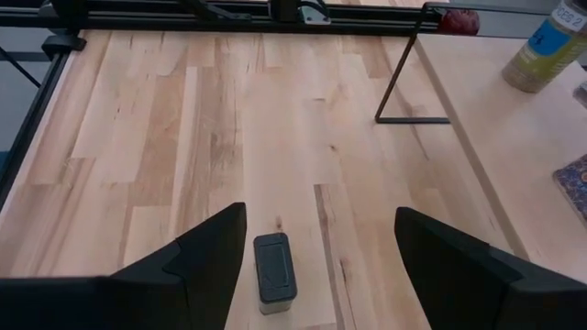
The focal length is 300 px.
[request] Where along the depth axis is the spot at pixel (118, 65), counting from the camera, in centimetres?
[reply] 47.7 cm
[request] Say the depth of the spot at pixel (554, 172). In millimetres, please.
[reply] 259 mm
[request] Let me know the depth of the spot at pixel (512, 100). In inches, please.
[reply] 12.1 in
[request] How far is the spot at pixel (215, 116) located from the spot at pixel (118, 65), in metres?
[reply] 0.193 m
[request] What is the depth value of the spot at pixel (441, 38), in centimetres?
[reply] 35.3 cm
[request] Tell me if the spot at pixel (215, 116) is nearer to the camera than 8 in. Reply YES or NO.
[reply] NO
